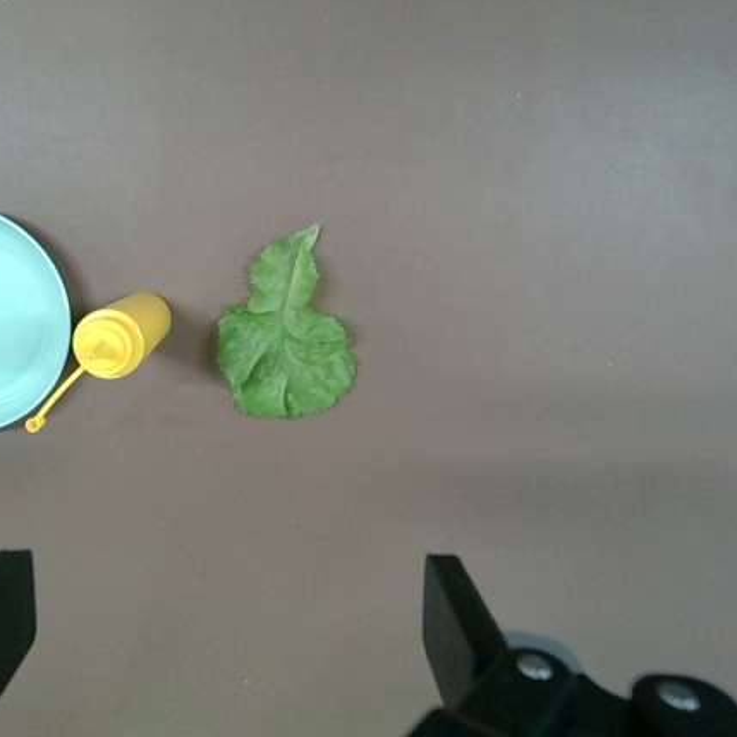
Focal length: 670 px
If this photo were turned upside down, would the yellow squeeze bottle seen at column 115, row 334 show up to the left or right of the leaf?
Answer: right
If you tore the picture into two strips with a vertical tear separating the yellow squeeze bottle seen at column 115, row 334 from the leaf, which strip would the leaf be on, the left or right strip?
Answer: right
